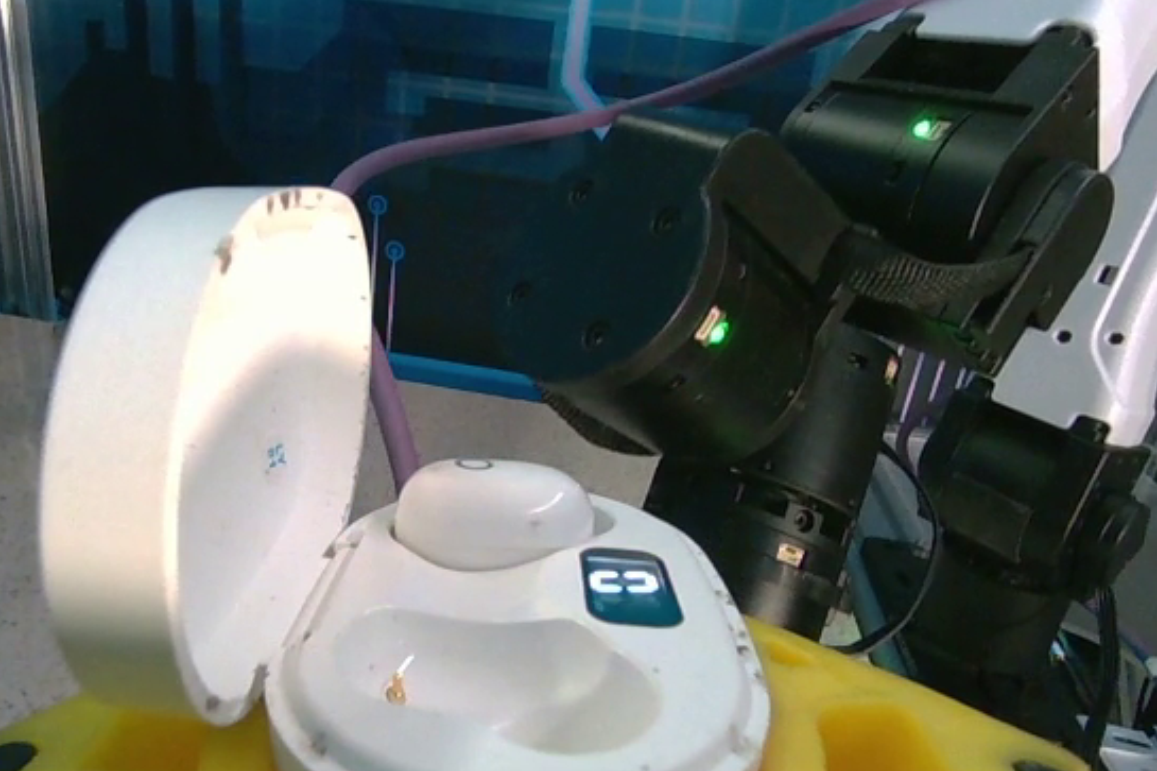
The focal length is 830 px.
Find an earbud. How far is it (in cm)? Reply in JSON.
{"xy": [472, 515], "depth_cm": 7.9}
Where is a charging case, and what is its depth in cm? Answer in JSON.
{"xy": [504, 721], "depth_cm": 6.0}
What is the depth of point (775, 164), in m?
0.173
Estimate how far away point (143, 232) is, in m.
0.056
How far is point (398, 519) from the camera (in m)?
0.083
